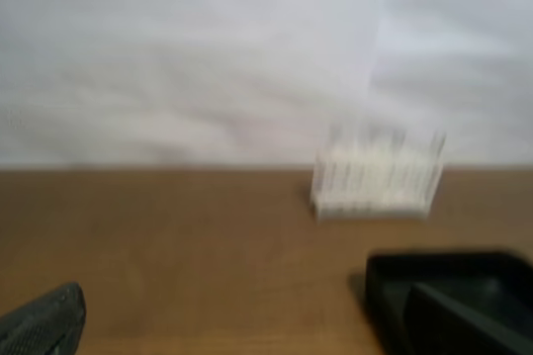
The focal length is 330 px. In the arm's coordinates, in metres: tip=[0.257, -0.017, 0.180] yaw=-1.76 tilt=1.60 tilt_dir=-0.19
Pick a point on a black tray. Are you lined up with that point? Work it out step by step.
Black tray: pixel (485, 283)
Going straight down, the gripper lands: below the picture
Error right in the picture: about 0.273 m
Error up in the picture: about 0.234 m
Picture right, in the arm's axes = (cos(yaw), sin(yaw)) = (cos(-1.76), sin(-1.76)) = (-0.188, -0.982)
Picture up, in the arm's axes = (-sin(yaw), cos(yaw)) = (0.982, -0.188)
Move = error right * picture right + error up * picture up = 0.273 * (-0.188, -0.982) + 0.234 * (0.982, -0.188) = (0.178, -0.312) m
New position = tip + move = (0.257, -0.017) + (0.178, -0.312) = (0.435, -0.329) m
Length of the move = sqrt(0.178^2 + (-0.312)^2) = 0.359 m
Lined up (within 0.02 m)? 0.359 >= 0.02, so no
